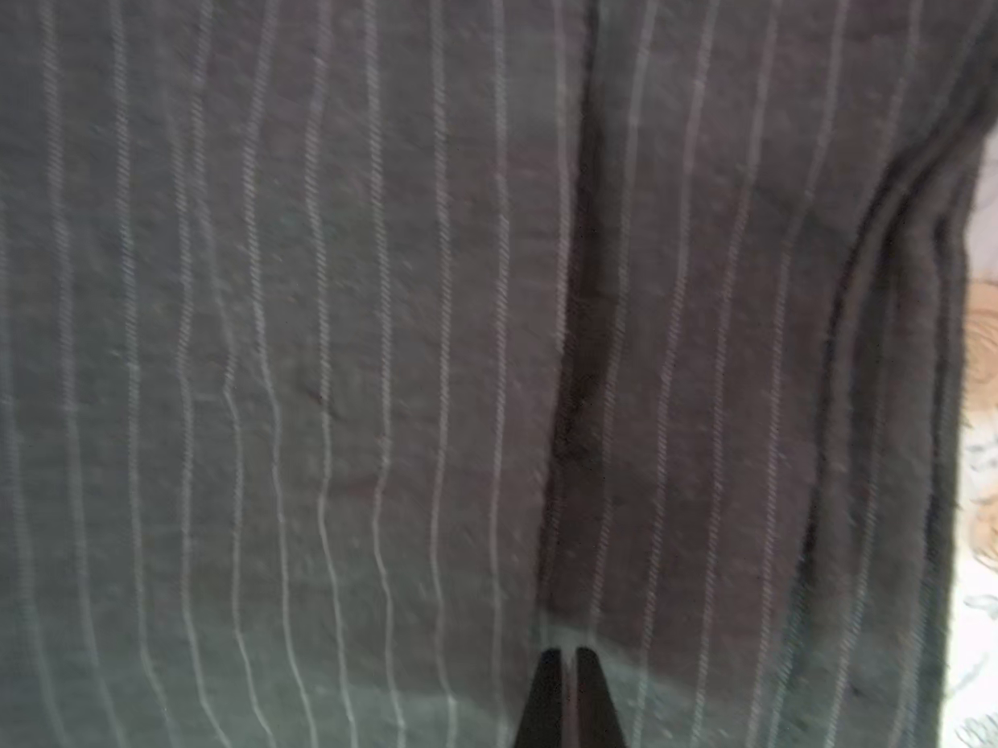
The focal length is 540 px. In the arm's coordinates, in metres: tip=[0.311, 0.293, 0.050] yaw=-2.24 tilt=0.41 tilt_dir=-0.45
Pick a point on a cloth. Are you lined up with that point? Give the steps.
Cloth: pixel (415, 328)
Where the gripper would land: (574, 623)
Gap right in the picture ~ -0.028 m
Gap up in the picture ~ 0.058 m
Picture right, in the arm's axes = (cos(yaw), sin(yaw)) = (cos(-2.24), sin(-2.24)) = (-0.620, -0.784)
Picture up, in the arm's axes = (-sin(yaw), cos(yaw)) = (0.784, -0.620)
Move = gap right * picture right + gap up * picture up = -0.028 * (-0.620, -0.784) + 0.058 * (0.784, -0.620) = (0.063, -0.014) m
Target = tip + move = (0.311, 0.293) + (0.063, -0.014) = (0.374, 0.279) m
Length of the move = sqrt(0.063**2 + (-0.014)**2) = 0.065 m
Lined up (within 0.02 m)? 0.065 >= 0.02, so no
